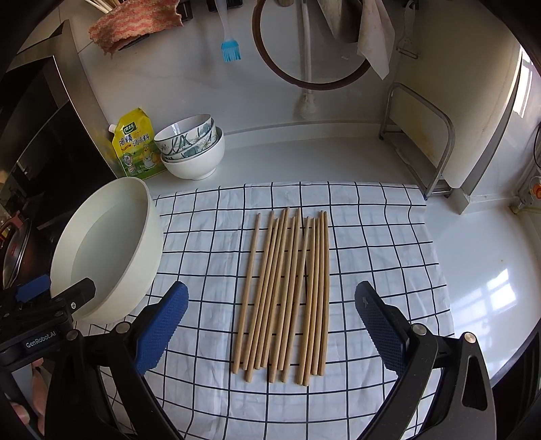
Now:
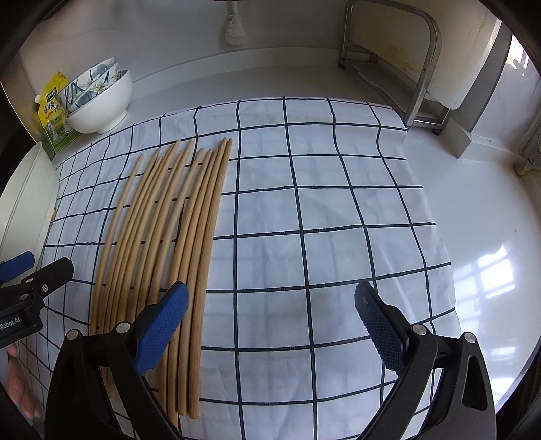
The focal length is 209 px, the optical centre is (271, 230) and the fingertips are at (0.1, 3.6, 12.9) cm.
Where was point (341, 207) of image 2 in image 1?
[390, 257]
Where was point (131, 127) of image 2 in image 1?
[242, 187]
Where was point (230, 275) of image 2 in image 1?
[340, 295]
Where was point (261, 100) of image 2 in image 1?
[343, 186]
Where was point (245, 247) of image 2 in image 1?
[346, 279]
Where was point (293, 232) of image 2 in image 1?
[368, 271]
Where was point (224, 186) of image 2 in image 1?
[329, 244]
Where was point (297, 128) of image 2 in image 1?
[364, 206]
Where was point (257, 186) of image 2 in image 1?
[347, 245]
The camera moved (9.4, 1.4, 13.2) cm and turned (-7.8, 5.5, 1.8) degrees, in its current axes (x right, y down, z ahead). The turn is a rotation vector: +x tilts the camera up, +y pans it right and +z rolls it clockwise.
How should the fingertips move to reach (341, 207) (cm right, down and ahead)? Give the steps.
Match in image 1: (390, 257)
Lens distortion: too large to triangulate
Depth ≈ 15.4 cm
Right of the camera ≈ 5.4 cm
Down from the camera ≈ -1.7 cm
From the fingertips = (right, down, depth) − fingertips = (5.4, -1.7, 15.4) − (0.1, 3.6, 12.9) = (5.3, -5.3, 2.5) cm
Would closing now pinch that exact spot? no
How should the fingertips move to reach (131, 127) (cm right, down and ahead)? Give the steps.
Match in image 1: (242, 187)
Lens distortion: too large to triangulate
Depth ≈ 19.6 cm
Right of the camera ≈ -17.9 cm
Down from the camera ≈ -13.2 cm
From the fingertips = (right, down, depth) − fingertips = (-17.9, -13.2, 19.6) − (0.1, 3.6, 12.9) = (-18.0, -16.8, 6.7) cm
Would closing now pinch that exact spot? no
